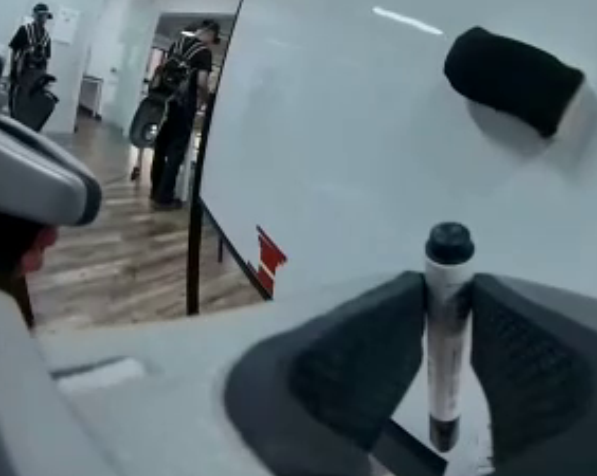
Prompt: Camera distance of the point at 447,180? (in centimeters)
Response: Approx. 27.3 centimeters.

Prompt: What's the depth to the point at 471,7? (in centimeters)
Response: Approx. 21.7 centimeters.

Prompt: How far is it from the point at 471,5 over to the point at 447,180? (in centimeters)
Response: Approx. 18.1 centimeters.

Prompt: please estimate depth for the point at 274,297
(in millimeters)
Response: Approx. 634 millimeters.

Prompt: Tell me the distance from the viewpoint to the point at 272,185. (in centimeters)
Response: Approx. 61.1 centimeters.

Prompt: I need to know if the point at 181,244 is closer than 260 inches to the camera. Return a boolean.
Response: True

